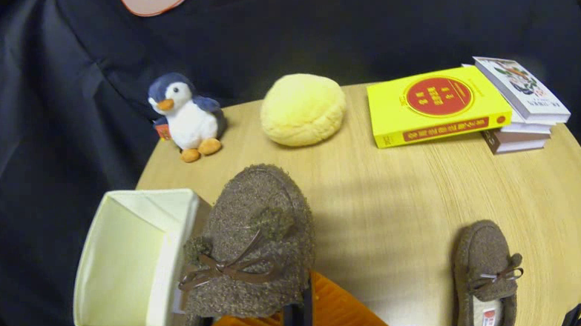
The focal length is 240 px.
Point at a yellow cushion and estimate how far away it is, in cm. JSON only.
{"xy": [303, 110], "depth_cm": 40.9}
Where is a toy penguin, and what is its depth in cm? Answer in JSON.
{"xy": [186, 115], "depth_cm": 48.3}
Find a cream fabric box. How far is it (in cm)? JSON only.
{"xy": [133, 269], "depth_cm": 32.1}
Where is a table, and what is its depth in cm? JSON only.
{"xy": [396, 210], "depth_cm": 36.2}
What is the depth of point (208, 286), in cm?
10.0
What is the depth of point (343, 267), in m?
0.328
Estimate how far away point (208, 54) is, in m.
0.616
